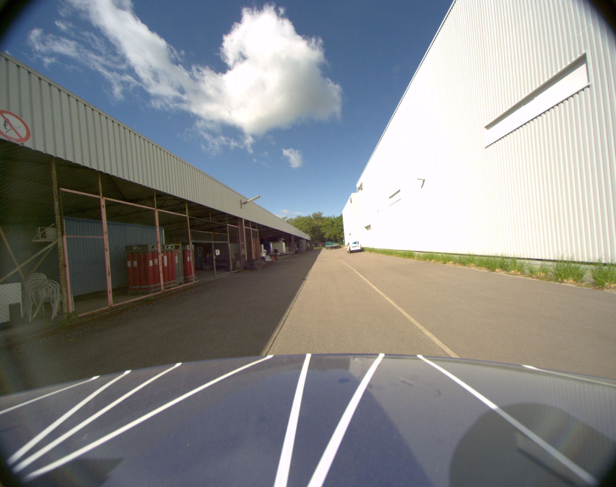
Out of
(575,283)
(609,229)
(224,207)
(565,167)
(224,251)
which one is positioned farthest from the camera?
(224,251)

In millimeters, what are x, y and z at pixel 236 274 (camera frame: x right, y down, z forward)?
(-4687, 1850, 13989)

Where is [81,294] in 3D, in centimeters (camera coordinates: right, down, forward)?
(-754, 161, 715)

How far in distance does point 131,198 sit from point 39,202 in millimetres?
3821

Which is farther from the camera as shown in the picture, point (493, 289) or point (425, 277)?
point (425, 277)

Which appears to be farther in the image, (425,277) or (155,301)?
(425,277)

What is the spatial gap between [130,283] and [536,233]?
15.7 metres

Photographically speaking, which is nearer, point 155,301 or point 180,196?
point 155,301

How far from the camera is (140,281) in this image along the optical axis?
26.0 ft

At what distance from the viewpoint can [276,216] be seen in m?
27.5

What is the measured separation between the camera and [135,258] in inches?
311

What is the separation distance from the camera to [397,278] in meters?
9.37

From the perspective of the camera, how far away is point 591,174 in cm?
666

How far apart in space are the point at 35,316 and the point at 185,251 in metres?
5.29

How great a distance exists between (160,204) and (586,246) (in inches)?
821

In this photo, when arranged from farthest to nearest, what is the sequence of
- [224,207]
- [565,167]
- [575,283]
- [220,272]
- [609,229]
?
[220,272] > [224,207] > [565,167] > [609,229] > [575,283]

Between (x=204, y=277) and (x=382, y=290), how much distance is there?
11.0m

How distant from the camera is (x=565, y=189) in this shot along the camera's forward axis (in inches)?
290

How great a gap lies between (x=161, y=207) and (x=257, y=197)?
6907 mm

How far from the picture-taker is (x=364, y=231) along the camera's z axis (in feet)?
148

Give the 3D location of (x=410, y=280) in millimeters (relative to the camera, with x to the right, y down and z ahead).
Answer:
(4009, 1381, 8535)

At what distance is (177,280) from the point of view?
30.9 feet

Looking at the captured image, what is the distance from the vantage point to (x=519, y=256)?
9.34 meters
